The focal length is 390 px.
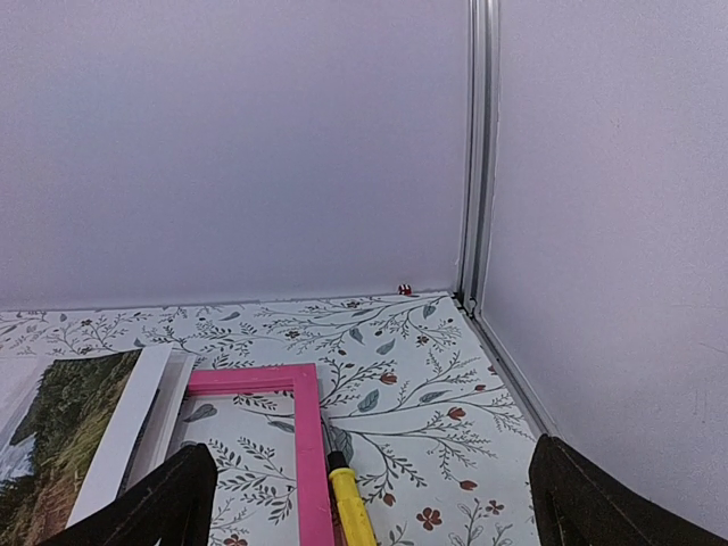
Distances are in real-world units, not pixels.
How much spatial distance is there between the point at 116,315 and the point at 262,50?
0.390 meters

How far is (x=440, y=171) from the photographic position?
1.579 ft

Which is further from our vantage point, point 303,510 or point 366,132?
point 366,132

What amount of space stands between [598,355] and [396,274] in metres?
0.303

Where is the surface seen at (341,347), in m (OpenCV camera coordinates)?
(-0.025, 0.080, 0.401)

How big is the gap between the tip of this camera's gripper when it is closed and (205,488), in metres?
0.046

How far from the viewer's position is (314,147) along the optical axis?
0.448m

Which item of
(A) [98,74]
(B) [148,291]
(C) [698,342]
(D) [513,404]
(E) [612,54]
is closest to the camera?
(C) [698,342]

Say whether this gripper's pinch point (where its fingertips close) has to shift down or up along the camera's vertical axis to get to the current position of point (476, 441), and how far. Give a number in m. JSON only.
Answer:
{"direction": "down", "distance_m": 0.082}

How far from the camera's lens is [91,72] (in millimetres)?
364

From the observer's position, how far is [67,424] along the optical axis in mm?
240

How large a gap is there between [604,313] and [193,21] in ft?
1.724

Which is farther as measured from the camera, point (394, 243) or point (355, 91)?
point (394, 243)

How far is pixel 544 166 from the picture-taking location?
346mm

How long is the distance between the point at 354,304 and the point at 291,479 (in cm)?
26.0

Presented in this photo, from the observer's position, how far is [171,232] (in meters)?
0.462

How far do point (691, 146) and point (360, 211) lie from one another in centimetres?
37.8

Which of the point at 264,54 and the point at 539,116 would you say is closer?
the point at 539,116

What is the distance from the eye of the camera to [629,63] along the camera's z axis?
20.7 centimetres

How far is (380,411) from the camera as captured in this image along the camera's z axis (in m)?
0.314

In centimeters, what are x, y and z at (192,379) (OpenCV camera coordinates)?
(-15.7, 9.8, 31.8)

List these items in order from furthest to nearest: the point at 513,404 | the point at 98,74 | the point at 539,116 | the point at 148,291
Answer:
the point at 148,291 > the point at 98,74 > the point at 539,116 > the point at 513,404

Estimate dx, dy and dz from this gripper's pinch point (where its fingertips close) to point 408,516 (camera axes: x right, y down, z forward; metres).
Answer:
(0.027, 0.109, 0.125)

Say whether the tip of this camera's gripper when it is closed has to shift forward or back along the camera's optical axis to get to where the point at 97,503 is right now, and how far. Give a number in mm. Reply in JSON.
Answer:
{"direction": "forward", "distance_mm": 82}

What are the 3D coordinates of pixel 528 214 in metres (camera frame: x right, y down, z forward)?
(0.173, -0.060, 0.385)

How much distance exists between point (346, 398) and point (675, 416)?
0.860 feet

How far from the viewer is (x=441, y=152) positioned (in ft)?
1.550
